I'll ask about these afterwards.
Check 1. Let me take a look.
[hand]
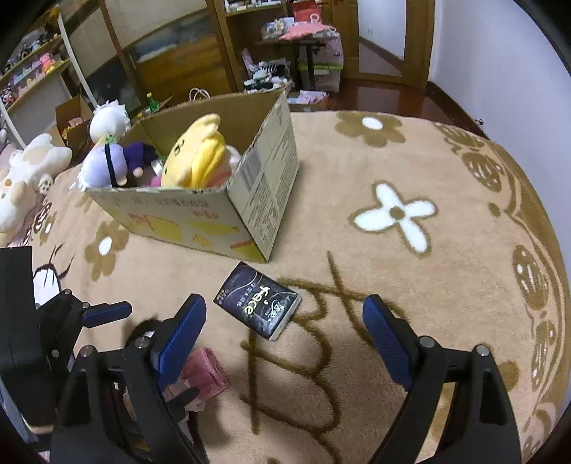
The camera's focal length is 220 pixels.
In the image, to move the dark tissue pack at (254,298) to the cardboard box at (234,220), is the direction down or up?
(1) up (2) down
(1)
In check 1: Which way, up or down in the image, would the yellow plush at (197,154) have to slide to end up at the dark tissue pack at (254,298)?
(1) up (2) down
(2)
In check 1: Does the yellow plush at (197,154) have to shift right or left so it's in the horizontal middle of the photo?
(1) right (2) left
(1)
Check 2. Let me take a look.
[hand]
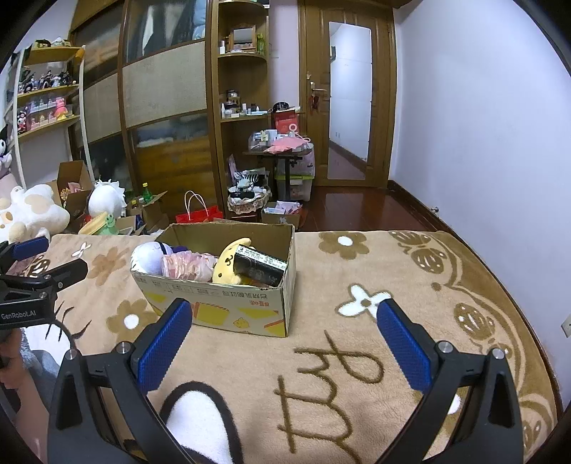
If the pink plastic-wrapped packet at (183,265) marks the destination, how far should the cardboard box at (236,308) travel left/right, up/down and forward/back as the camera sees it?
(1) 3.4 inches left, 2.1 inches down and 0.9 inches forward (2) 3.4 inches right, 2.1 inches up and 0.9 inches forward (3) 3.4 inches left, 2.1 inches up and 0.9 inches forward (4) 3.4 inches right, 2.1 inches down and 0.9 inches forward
(3)
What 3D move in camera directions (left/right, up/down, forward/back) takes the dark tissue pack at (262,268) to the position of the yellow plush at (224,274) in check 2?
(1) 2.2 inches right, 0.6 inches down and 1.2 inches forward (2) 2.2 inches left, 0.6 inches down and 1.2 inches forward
(2)
